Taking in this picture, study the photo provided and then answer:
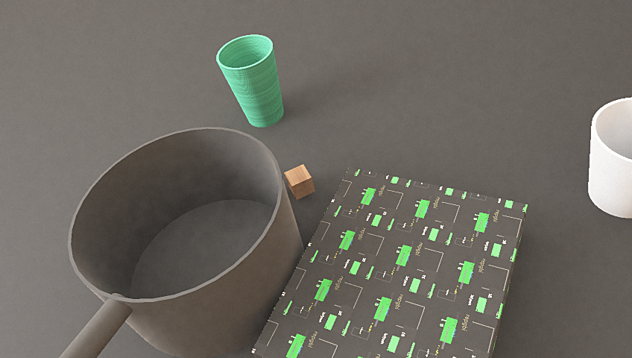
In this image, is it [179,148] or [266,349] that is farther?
[179,148]

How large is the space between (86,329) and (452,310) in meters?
0.29

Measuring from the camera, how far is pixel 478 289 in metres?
0.43

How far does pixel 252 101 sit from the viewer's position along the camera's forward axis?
0.65m

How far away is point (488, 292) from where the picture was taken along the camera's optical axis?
16.80 inches

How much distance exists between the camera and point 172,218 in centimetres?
59.9

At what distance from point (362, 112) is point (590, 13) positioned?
0.36m

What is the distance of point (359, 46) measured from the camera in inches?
30.49

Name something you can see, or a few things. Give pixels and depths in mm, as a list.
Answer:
- block (299,182): 577 mm
- cup (253,78): 622 mm
- pot (185,242): 577 mm

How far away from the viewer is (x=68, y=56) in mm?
921

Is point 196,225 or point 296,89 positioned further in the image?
point 296,89

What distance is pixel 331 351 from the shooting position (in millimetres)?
418

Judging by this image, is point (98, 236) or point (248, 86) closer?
point (98, 236)

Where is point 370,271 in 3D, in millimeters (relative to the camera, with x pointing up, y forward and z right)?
(-83, 461, 49)

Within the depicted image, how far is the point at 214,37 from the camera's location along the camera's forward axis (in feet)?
2.86

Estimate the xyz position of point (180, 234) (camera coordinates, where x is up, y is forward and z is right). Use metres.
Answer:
(-0.063, 0.586, -0.155)

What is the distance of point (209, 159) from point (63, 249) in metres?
0.22

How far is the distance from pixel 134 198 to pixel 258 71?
207mm
